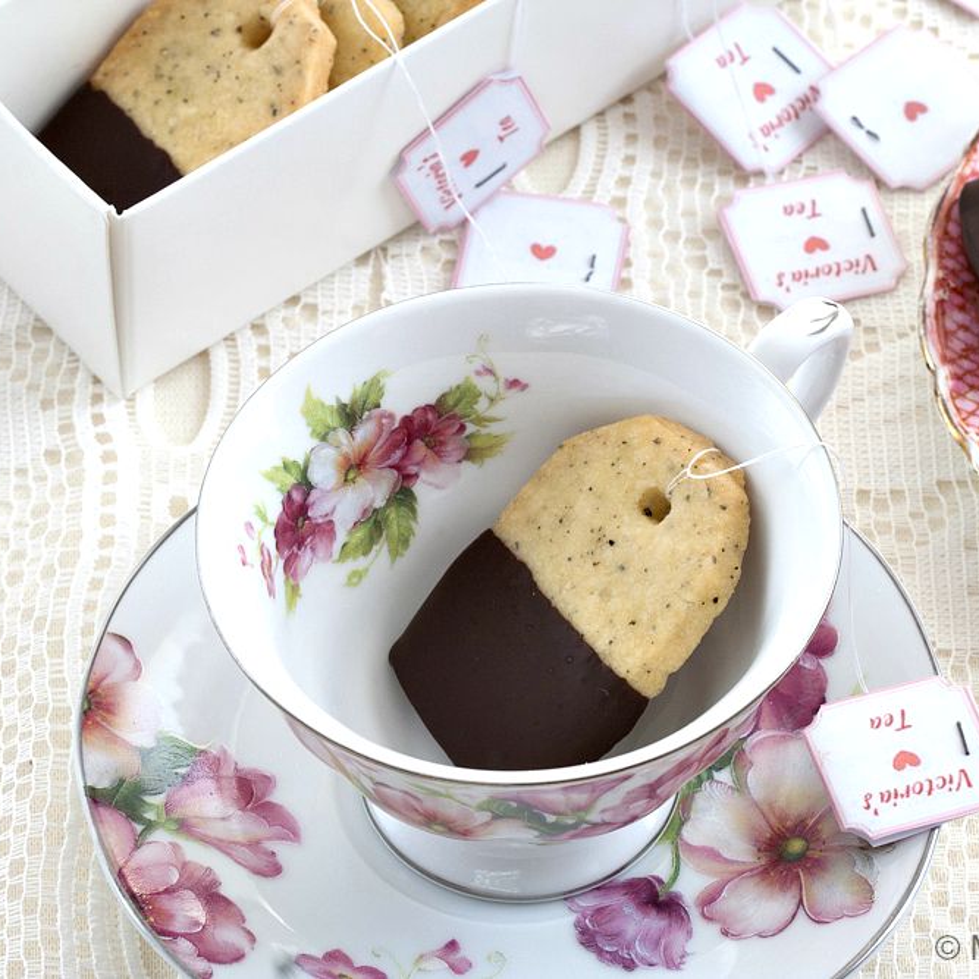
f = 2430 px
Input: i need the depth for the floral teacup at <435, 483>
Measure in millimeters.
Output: 391
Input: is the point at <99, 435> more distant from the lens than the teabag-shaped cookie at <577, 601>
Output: yes
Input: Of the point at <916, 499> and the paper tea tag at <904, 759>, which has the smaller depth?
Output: paper tea tag at <904, 759>
